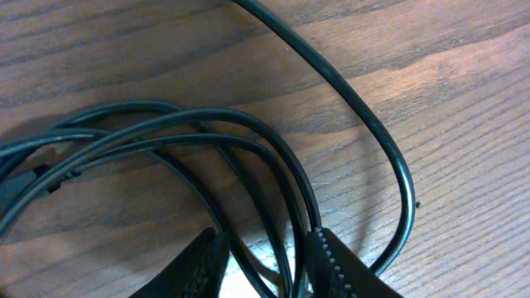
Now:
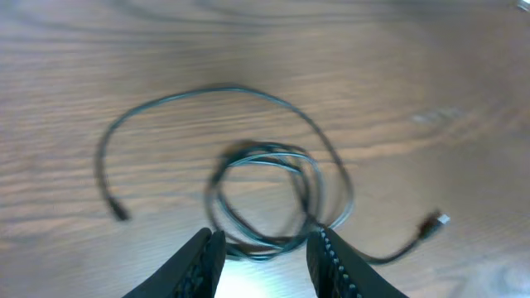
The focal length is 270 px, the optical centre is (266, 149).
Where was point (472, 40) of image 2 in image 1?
out of view
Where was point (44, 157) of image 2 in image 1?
out of view
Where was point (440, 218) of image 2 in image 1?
out of view
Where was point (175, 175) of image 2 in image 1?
out of view
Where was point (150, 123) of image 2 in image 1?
out of view
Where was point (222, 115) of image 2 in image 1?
out of view
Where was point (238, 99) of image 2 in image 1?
out of view
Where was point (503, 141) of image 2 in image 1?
out of view
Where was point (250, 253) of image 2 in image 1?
out of view
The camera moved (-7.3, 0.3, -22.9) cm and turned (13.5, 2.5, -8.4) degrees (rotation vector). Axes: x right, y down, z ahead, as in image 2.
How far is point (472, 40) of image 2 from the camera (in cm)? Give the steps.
In image 1: out of view, so can't triangulate
Depth by eye ≈ 41.4 cm
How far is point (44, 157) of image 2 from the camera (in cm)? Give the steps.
In image 1: out of view, so can't triangulate
Depth by eye ≈ 27.5 cm
